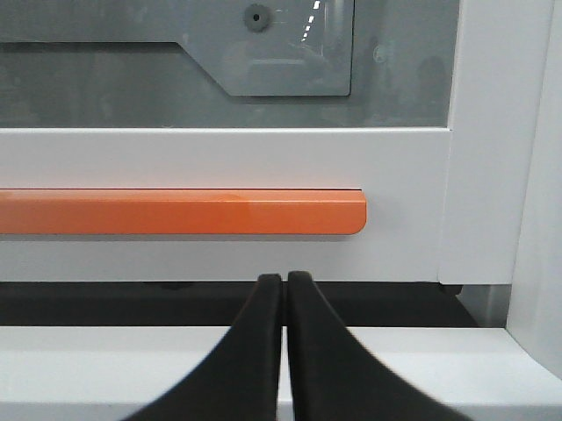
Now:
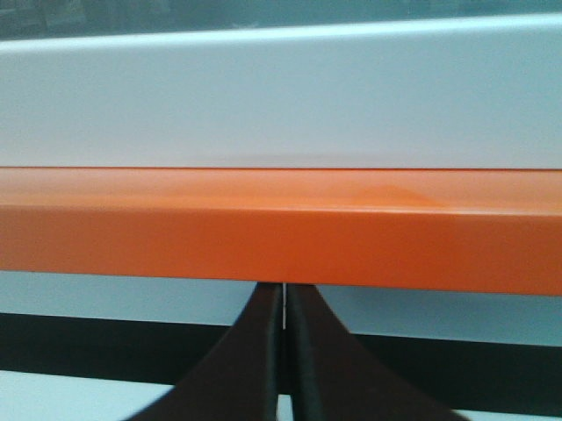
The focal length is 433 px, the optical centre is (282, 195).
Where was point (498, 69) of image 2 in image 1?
[261, 141]
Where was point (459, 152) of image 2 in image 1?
[252, 174]
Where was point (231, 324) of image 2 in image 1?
[150, 277]
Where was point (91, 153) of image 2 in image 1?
[82, 177]
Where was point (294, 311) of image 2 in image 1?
on the gripper
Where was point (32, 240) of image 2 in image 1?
[53, 211]
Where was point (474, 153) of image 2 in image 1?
[258, 175]
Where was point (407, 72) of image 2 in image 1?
[227, 141]
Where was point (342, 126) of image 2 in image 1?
[203, 163]
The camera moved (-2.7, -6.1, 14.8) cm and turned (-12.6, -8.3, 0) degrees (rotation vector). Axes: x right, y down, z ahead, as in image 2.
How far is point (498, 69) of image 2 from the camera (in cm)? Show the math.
In image 1: (261, 141)
Lens distortion: small
Without the rotation = (261, 141) rotated by (12.6, 8.3, 0) degrees = (325, 39)
Shift in x = 325 − 498 = -173 px
Pixels from centre = 325 − 282 = 43 px
Depth = (focal length × move right − pixels from centre × move ahead) / shift = (433 × (-2.7) − 43 × 14.8) / (-173) = (-1169.1 − 636.4) / (-173) = -1805.5 / (-173) = 10.4 cm
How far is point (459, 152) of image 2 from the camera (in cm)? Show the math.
In image 1: (252, 174)
Lens distortion: small
Without the rotation = (252, 174) rotated by (12.6, 8.3, 0) degrees = (315, 76)
Shift in x = 315 − 459 = -144 px
Pixels from centre = 315 − 282 = 33 px
Depth = (focal length × move right − pixels from centre × move ahead) / shift = (433 × (-2.7) − 33 × 14.8) / (-144) = (-1169.1 − 488.4) / (-144) = -1657.5 / (-144) = 11.5 cm
